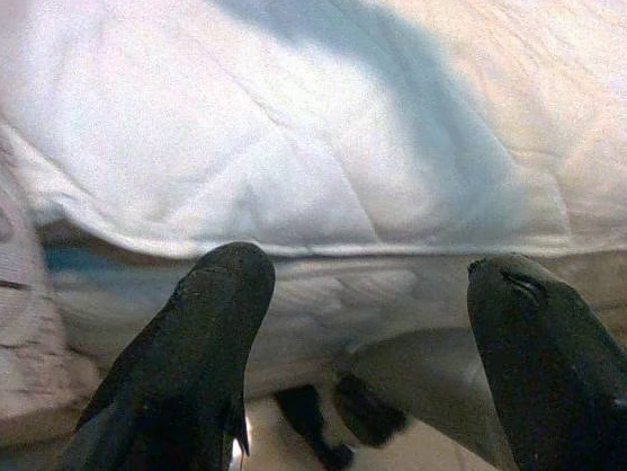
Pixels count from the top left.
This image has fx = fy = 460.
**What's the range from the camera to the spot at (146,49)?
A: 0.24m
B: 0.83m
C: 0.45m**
A

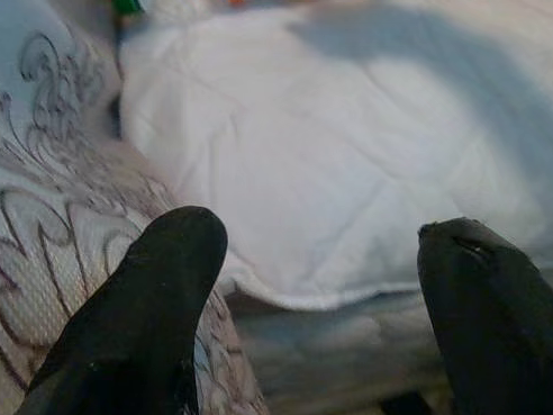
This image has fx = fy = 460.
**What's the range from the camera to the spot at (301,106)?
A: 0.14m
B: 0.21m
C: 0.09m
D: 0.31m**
D

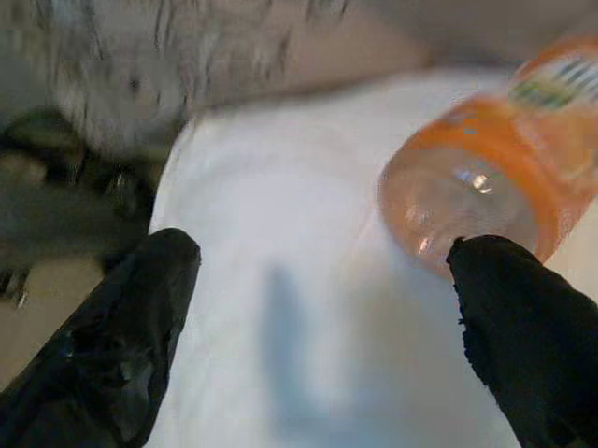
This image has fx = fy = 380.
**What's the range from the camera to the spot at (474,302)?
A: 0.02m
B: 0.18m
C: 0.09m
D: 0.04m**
C

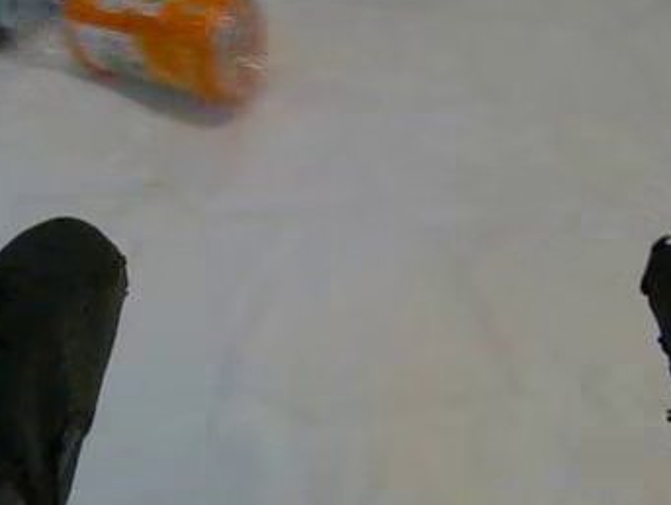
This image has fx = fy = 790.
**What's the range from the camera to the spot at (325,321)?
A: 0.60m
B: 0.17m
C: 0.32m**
C

